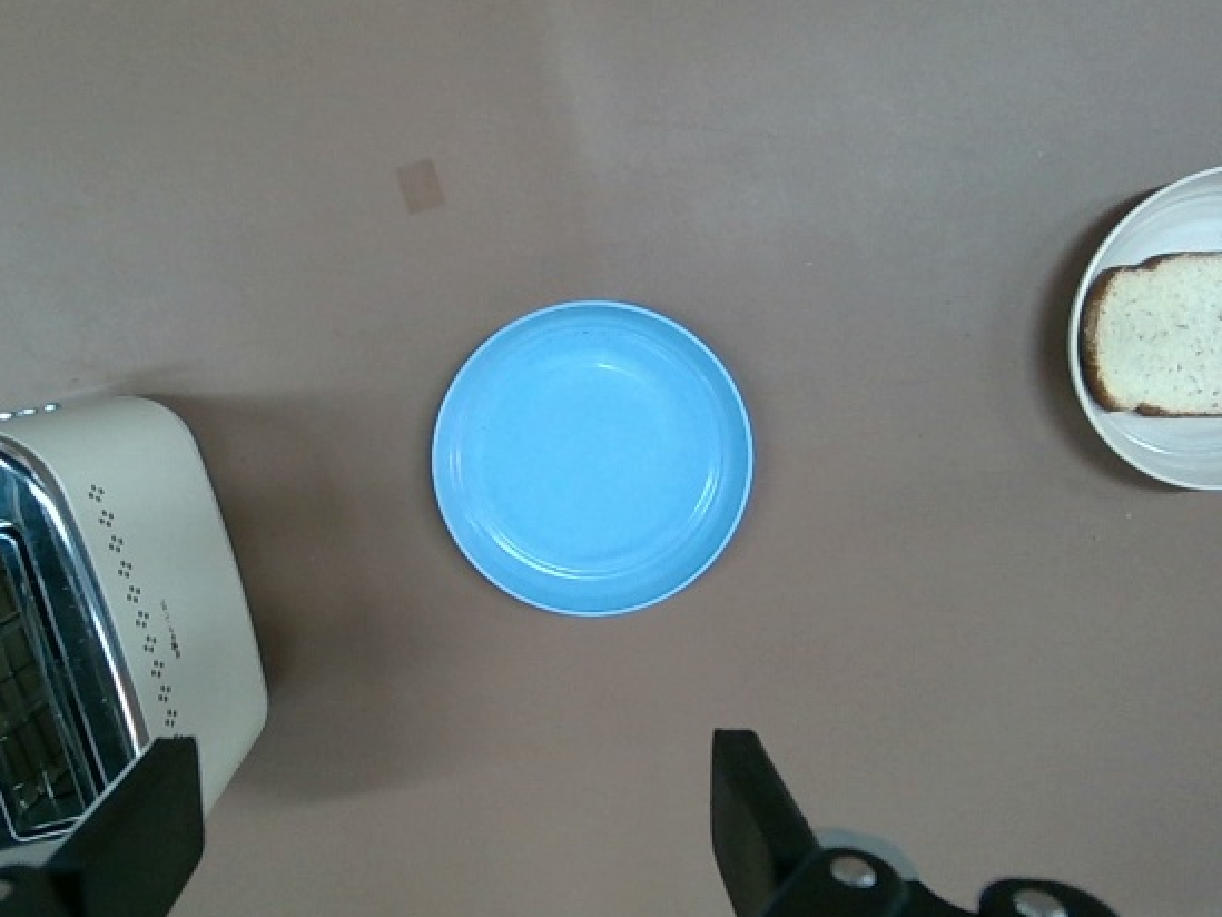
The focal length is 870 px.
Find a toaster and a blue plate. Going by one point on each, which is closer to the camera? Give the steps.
Toaster: at (52, 548), depth ≈ 38.2 cm
Blue plate: at (590, 450), depth ≈ 54.8 cm
Depths: 38.2 < 54.8
Closer: toaster
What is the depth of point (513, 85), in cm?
52.8
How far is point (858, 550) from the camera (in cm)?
56.4
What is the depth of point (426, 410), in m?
0.554
